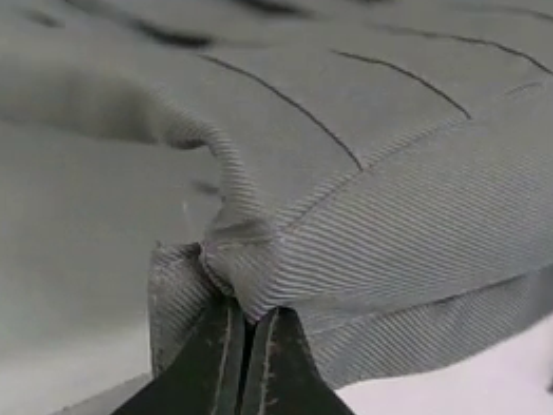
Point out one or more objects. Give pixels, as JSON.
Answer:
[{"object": "clothing", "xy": [366, 32]}]

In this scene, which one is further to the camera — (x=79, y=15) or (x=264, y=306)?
(x=79, y=15)

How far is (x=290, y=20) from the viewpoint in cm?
35.0

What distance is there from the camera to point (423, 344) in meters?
0.180

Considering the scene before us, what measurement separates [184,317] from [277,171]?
0.100ft

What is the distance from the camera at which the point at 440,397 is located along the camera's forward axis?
17.47 inches

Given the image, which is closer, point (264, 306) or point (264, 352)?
point (264, 352)

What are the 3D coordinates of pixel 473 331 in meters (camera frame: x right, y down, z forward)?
(0.046, 0.029, 0.193)

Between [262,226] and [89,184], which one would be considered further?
[89,184]

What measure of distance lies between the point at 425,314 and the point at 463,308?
13 millimetres

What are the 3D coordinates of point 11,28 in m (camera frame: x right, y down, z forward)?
(-0.091, -0.062, 0.288)

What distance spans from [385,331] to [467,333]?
0.097 feet

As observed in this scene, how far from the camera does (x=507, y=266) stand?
0.179 metres

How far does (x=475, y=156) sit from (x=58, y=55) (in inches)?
6.03

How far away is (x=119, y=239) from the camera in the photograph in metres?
0.339

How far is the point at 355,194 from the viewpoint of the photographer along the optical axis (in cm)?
15.0

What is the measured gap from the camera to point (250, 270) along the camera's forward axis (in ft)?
0.446

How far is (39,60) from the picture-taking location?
27.2cm
